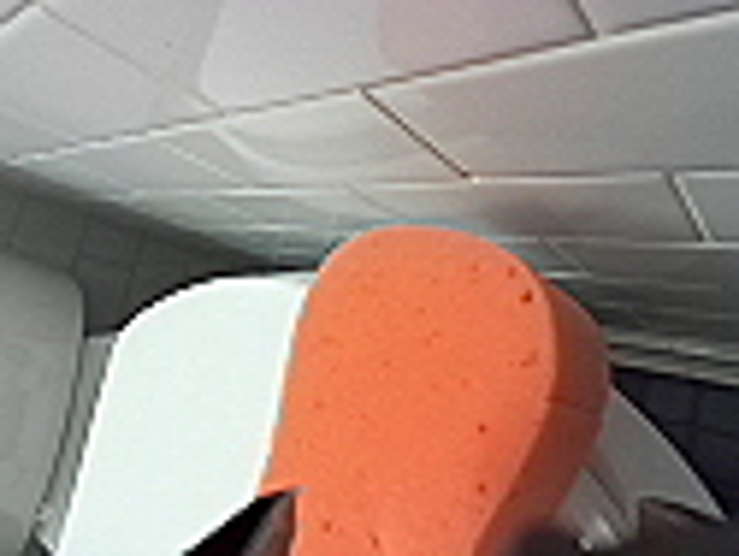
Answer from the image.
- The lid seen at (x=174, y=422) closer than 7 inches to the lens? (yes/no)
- No
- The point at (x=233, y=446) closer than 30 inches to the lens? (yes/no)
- Yes
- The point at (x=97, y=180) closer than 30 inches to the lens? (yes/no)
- Yes
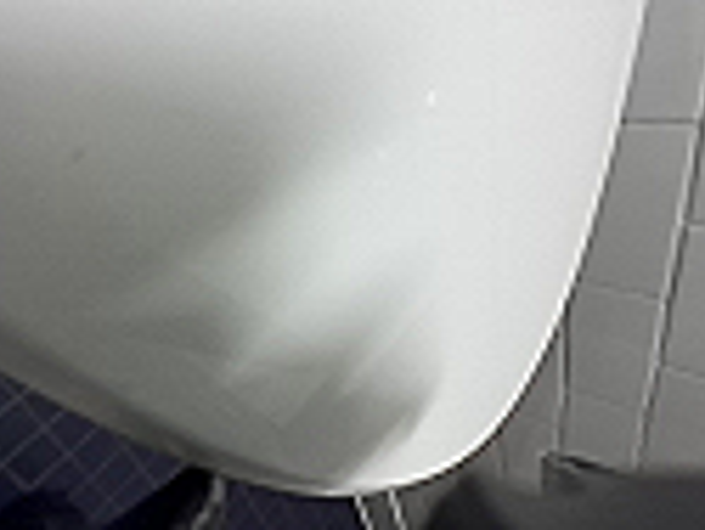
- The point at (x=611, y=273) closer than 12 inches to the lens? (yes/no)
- No
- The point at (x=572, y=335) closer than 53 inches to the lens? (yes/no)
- Yes
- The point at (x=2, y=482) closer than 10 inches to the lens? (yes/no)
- No
